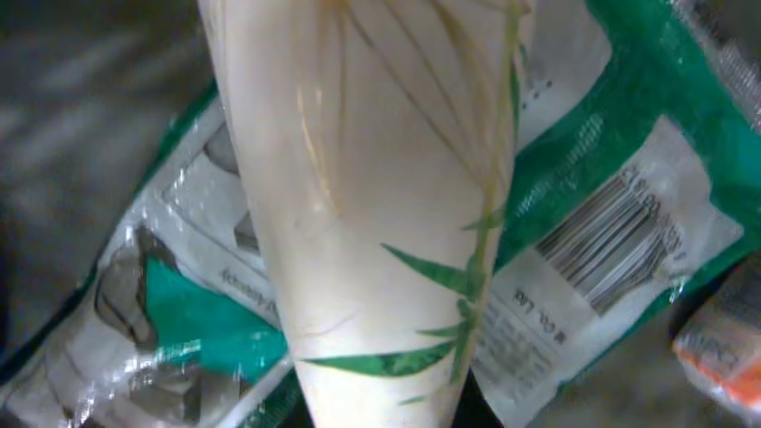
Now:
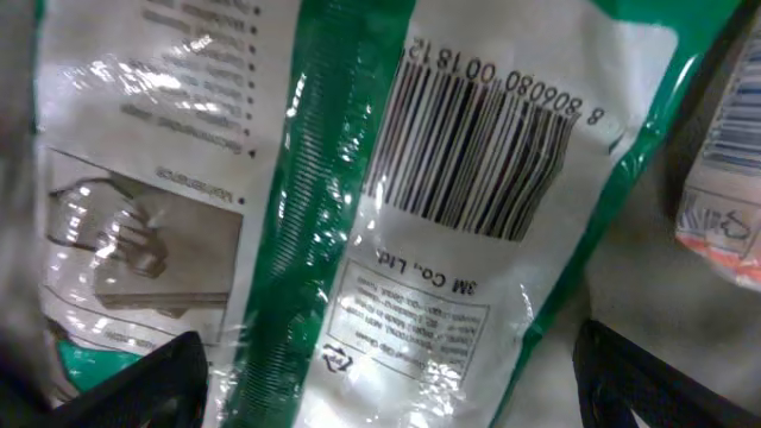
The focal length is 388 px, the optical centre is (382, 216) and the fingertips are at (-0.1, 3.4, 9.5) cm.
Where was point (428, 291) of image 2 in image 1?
[537, 333]
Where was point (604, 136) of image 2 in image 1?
[671, 268]
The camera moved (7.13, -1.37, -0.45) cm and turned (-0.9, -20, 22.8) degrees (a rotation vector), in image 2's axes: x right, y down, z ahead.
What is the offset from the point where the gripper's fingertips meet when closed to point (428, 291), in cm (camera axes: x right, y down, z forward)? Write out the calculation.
In image 1: (537, 333)
Lens distortion: small
Without the rotation = (537, 333) rotated by (0.9, 20, -22.8) degrees = (770, 238)
Disparity in x = 770 - 428 = 342 px
Pixels from centre = 770 - 382 = 388 px
Depth = (focal length * move right - pixels from centre * move ahead) / disparity = (388 * 7.13 - 388 * (-0.45)) / 342 = (2766.44 - (-174.6)) / 342 = 2941.04 / 342 = 8.6 cm
Right of the camera = (x - centre x) * depth / focal length = (428 - 382) * 8.6 / 388 = 1.0 cm
Down from the camera = (y - centre y) * depth / focal length = (291 - 216) * 8.6 / 388 = 1.7 cm
Offset = (right, down, depth) - fingertips = (1.0, 1.7, 8.6) - (-0.1, 3.4, 9.5) = (1.1, -1.7, -0.9) cm
Is that point where the fingertips would close? no
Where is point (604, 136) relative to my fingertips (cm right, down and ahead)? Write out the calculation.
In image 1: (671, 268)
Lens distortion: small
Without the rotation = (671, 268) rotated by (0.9, 20, -22.8) degrees = (964, 80)
Disparity in x = 964 - 604 = 360 px
Pixels from centre = 964 - 382 = 582 px
Depth = (focal length * move right - pixels from centre * move ahead) / disparity = (388 * 7.13 - 582 * (-0.45)) / 360 = (2766.44 - (-261.9)) / 360 = 3028.34 / 360 = 8.4 cm
Right of the camera = (x - centre x) * depth / focal length = (604 - 382) * 8.4 / 388 = 4.8 cm
Down from the camera = (y - centre y) * depth / focal length = (136 - 216) * 8.4 / 388 = -1.7 cm
Offset = (right, down, depth) - fingertips = (4.8, -1.7, 8.4) - (-0.1, 3.4, 9.5) = (4.9, -5.1, -1.1) cm
Is that point where the fingertips would close? no
